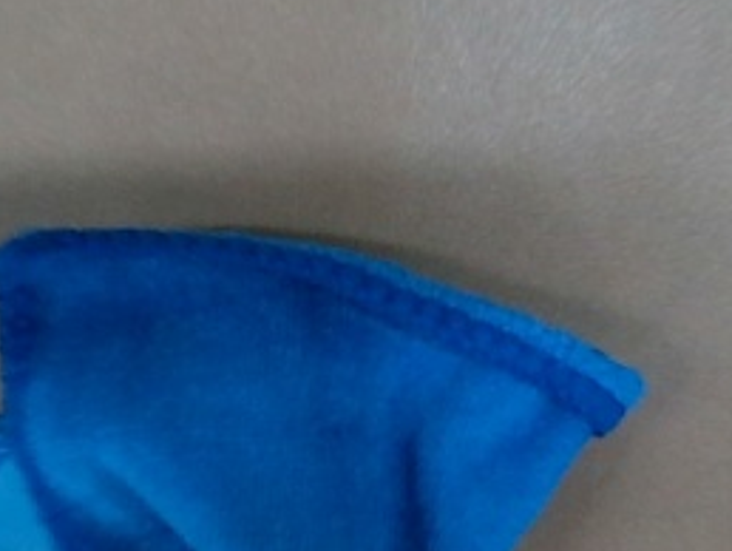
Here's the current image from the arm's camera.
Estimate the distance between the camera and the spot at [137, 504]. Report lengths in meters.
Roughly 0.155 m.
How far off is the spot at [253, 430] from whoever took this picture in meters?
Roughly 0.155 m.
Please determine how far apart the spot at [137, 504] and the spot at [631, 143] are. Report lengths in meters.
Roughly 0.090 m.
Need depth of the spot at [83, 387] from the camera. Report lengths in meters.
Roughly 0.155 m.
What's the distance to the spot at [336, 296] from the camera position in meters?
Roughly 0.158 m.
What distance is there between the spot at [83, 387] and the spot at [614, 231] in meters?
Roughly 0.082 m.
